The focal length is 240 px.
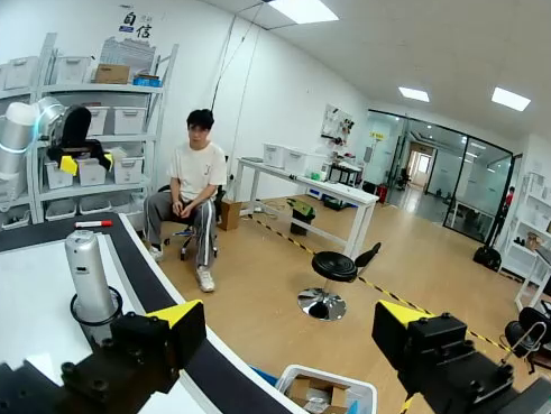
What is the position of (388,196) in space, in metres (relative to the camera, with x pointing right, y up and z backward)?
(3.002, 0.296, -5.774)

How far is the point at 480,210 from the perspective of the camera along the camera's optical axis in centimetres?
424.7

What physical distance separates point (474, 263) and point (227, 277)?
3825 mm

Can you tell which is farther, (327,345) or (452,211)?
(452,211)

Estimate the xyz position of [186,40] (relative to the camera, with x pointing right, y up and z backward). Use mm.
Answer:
(-1021, 1901, -2067)

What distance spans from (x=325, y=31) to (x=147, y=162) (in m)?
2.897

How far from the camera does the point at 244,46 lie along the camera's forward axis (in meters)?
2.631

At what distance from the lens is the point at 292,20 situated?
7.948ft

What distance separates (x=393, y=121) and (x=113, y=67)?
6.134m

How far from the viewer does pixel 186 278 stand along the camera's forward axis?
168.9 cm

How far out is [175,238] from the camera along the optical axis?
7.391 ft

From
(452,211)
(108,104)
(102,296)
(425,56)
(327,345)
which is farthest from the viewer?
(452,211)

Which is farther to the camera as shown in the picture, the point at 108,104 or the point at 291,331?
the point at 108,104

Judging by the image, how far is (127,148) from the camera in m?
1.931

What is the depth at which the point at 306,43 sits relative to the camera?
3.152 meters

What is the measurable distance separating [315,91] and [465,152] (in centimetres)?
411.7

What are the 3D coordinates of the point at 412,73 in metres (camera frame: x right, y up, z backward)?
(2.359, 2.390, -3.153)

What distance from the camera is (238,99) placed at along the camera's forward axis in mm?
2912

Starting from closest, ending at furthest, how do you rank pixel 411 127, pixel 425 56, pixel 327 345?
1. pixel 327 345
2. pixel 425 56
3. pixel 411 127

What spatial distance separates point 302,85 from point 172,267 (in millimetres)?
3490

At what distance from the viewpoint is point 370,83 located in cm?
442.8

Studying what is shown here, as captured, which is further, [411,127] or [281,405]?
[411,127]

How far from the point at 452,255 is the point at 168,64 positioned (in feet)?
14.839
